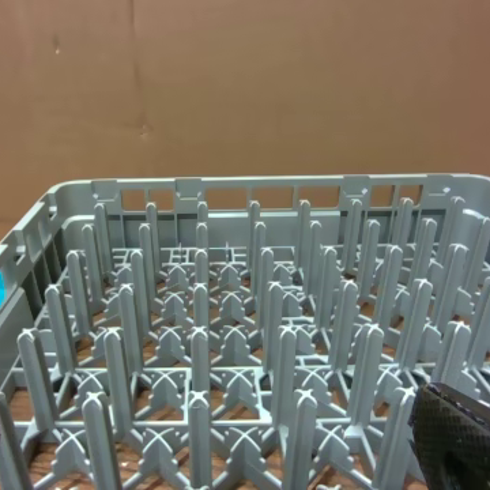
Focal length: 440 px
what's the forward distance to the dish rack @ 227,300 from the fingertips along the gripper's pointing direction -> 0.279 metres.
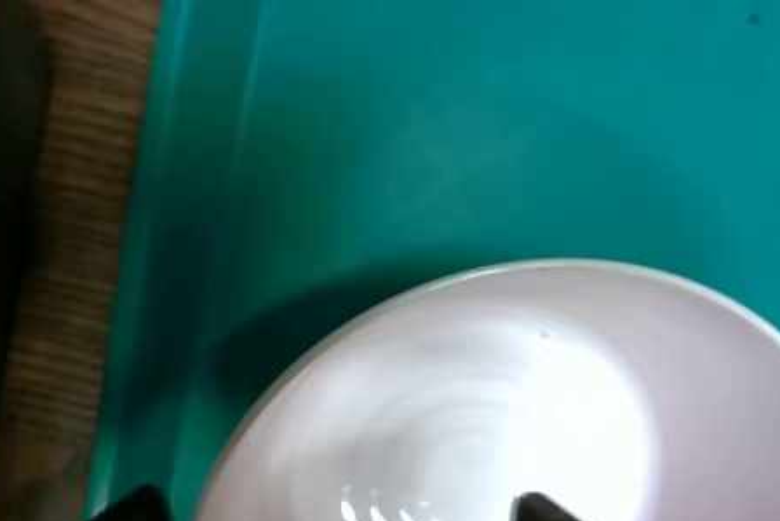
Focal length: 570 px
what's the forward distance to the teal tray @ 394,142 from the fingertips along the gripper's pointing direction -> 0.057 metres.
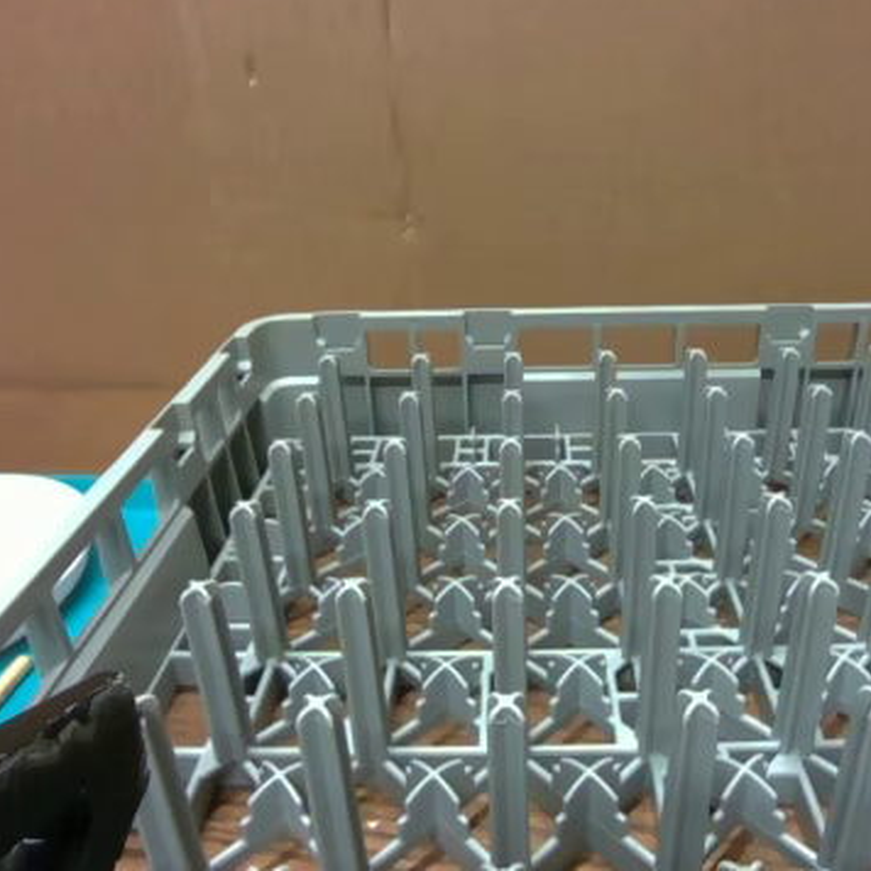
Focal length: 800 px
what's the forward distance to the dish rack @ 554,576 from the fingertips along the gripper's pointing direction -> 0.232 metres.
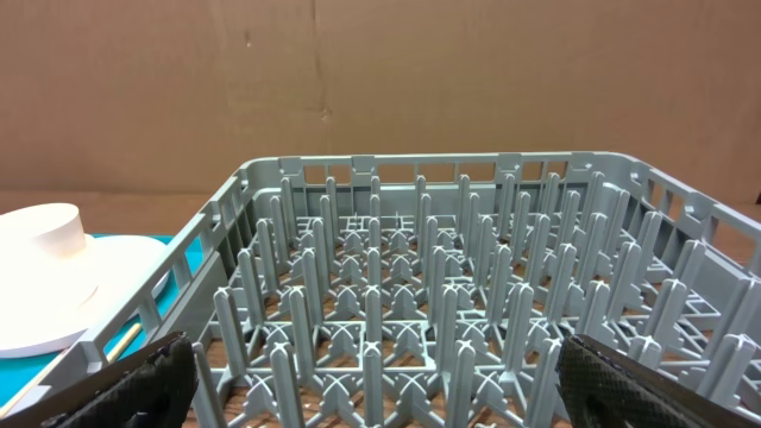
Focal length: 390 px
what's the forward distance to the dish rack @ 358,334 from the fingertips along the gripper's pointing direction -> 0.185 metres.
